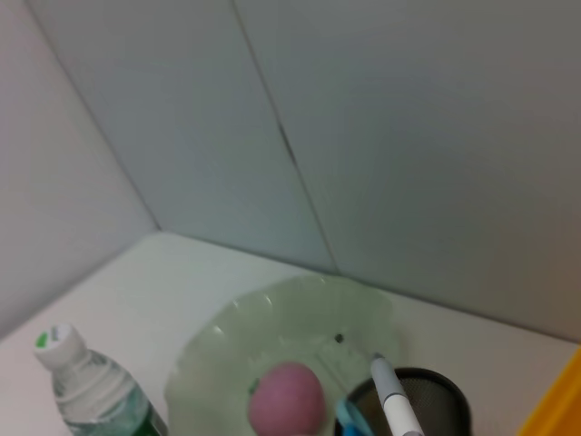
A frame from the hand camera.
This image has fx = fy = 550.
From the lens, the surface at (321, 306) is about 55.4 cm away.
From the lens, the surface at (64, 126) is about 81.8 cm away.
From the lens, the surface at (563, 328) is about 45.7 cm away.
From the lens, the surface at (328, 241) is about 62.1 cm away.
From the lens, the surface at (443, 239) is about 49.0 cm away.
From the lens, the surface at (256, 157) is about 61.3 cm away.
